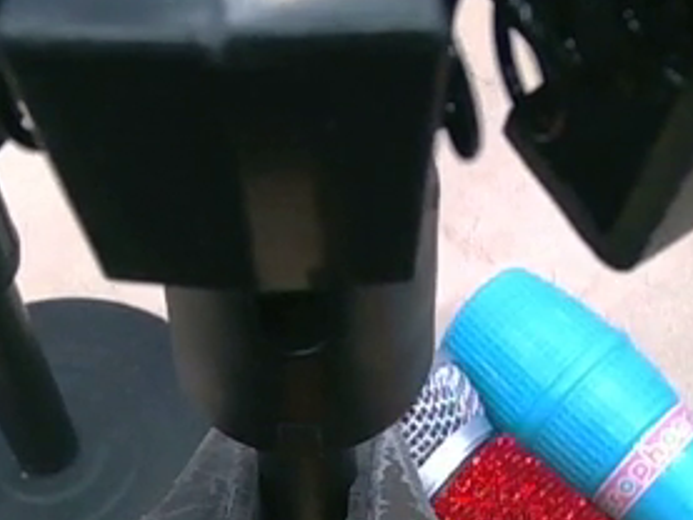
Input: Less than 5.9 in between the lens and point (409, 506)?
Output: yes
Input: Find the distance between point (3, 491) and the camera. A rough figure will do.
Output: The depth is 11 in.
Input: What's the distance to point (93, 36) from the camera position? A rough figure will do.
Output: 2 in.
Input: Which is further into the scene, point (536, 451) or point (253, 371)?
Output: Point (536, 451) is more distant.
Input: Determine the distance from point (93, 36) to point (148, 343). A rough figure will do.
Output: Roughly 11 in in a straight line.
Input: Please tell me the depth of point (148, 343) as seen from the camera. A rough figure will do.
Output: I'd say 13 in.
